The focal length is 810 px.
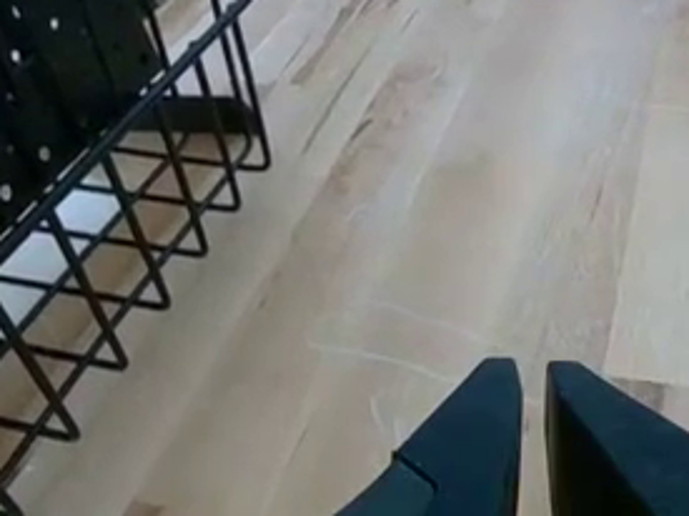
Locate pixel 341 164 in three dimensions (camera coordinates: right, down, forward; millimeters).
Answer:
(0, -41, 360)

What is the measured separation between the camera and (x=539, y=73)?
0.378 meters

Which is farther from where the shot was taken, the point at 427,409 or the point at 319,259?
the point at 319,259

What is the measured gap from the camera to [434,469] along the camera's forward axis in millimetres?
72

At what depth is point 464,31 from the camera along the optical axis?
423 mm

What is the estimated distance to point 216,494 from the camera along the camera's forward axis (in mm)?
248

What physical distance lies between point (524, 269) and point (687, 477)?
0.222 meters

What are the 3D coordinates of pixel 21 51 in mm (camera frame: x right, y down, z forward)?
(-124, -80, 335)

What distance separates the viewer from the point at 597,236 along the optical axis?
0.289 m

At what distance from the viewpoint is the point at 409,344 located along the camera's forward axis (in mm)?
273

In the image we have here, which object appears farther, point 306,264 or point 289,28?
point 289,28

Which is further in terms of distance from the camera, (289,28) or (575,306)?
(289,28)

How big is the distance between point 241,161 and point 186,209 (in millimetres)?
31

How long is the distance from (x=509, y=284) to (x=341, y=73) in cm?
18.1

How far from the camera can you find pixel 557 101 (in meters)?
0.357

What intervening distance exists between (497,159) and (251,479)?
166mm

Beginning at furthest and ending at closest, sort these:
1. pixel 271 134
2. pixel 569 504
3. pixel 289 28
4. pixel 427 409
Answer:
pixel 289 28, pixel 271 134, pixel 427 409, pixel 569 504

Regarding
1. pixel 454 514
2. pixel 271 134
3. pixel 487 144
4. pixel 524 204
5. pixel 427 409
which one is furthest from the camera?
pixel 271 134

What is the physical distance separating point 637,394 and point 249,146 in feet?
0.644

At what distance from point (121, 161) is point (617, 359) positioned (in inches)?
9.75

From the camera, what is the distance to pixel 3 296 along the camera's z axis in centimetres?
33.1

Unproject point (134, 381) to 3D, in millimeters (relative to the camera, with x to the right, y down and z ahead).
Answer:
(-71, 43, 292)

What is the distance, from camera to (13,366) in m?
0.307
